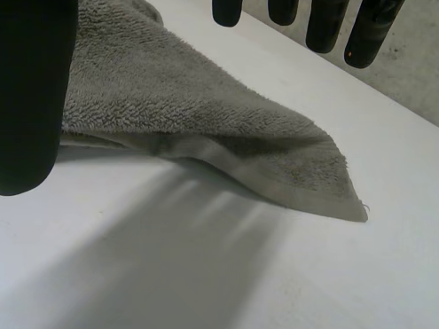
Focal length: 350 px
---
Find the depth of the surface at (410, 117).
Approx. 633 mm

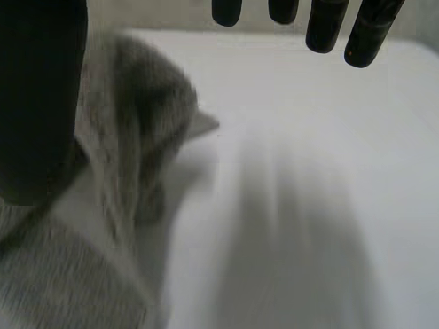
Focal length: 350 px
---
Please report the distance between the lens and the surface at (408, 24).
Approx. 672 mm

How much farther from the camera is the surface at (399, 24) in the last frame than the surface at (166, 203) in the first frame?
333 mm

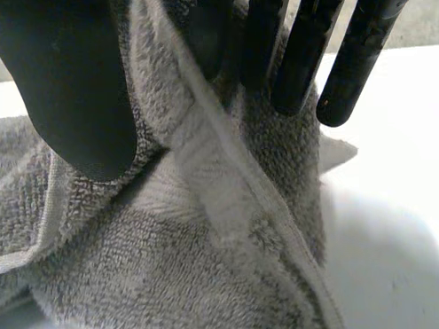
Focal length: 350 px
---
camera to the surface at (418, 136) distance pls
Approx. 395 mm

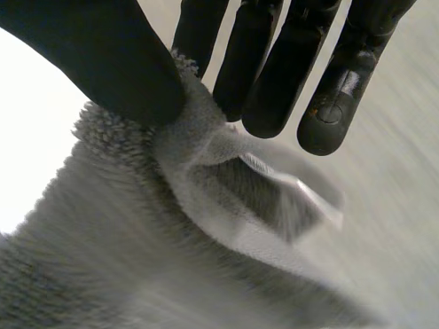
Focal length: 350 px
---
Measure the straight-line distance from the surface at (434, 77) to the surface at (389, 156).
Approx. 140 mm

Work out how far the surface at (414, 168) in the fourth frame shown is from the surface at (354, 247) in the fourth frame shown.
Approx. 169 mm

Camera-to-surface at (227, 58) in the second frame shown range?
Approx. 627 mm

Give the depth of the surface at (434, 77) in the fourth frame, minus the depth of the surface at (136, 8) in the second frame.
-163 mm

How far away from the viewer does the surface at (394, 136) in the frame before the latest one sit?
Approx. 401 mm

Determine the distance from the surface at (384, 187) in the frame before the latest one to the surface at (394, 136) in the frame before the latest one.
Approx. 91 mm

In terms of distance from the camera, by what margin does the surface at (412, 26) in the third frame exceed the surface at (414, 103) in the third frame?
Approx. 136 mm

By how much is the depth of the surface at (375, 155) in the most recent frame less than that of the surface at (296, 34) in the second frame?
118 mm

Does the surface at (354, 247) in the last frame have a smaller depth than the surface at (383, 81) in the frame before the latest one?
No

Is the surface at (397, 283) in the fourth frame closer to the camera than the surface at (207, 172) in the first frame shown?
No

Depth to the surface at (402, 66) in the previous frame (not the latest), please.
Approx. 552 mm

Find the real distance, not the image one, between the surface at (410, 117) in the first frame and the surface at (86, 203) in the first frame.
Approx. 579 mm

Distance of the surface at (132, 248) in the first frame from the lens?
Approx. 302 mm

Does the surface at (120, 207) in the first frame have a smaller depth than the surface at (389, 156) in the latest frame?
Yes

